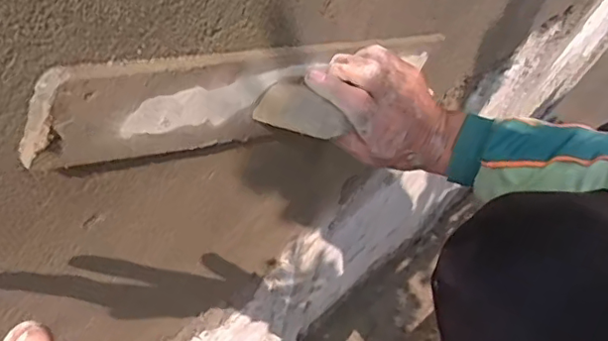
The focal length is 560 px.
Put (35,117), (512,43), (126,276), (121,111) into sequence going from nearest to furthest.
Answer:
(35,117), (121,111), (126,276), (512,43)

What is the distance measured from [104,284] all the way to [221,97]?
0.772 ft

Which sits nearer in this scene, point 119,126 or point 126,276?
point 119,126

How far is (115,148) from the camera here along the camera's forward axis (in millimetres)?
352

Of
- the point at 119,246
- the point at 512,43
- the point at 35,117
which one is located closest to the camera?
the point at 35,117

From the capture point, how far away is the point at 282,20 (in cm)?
40.9

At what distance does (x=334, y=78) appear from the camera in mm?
474

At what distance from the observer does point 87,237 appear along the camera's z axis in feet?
1.43

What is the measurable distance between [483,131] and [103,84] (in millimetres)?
358

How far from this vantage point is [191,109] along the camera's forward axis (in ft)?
1.26

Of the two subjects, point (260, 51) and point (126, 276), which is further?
point (126, 276)

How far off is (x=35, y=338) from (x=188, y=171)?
0.847ft

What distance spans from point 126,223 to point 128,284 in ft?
0.40

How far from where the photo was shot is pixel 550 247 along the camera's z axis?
1.142ft

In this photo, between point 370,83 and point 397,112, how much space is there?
0.04m

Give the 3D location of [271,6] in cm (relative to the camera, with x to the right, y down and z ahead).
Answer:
(-2.3, -11.3, 38.5)

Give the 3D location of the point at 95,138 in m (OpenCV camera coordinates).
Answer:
(-0.123, -0.019, 0.330)

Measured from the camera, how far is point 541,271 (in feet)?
1.13

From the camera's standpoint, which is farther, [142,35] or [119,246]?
[119,246]

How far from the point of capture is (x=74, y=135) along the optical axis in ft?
1.02

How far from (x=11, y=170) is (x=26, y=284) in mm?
147

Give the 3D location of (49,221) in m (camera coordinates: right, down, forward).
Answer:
(-0.176, 0.035, 0.385)

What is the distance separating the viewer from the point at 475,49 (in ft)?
2.92
